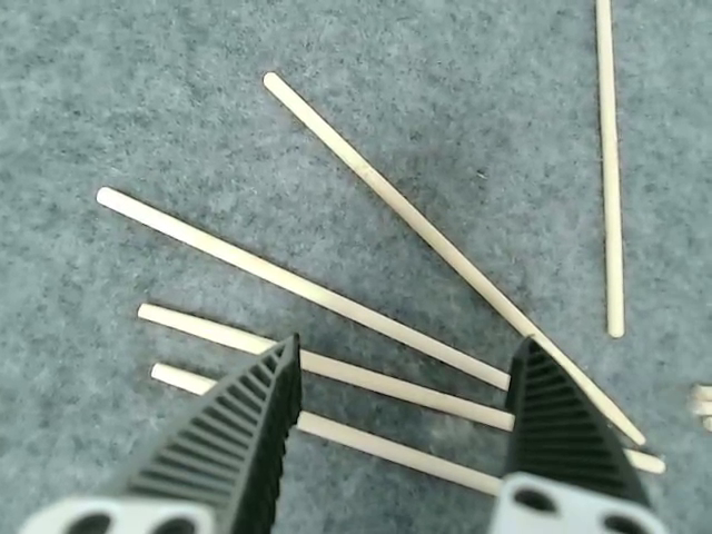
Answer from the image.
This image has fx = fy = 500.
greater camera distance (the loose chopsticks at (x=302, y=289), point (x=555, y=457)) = loose chopsticks at (x=302, y=289)
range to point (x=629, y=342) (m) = 0.17
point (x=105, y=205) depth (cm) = 15
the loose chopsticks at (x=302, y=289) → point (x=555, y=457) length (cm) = 9
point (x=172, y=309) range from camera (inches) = 6
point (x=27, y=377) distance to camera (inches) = 5
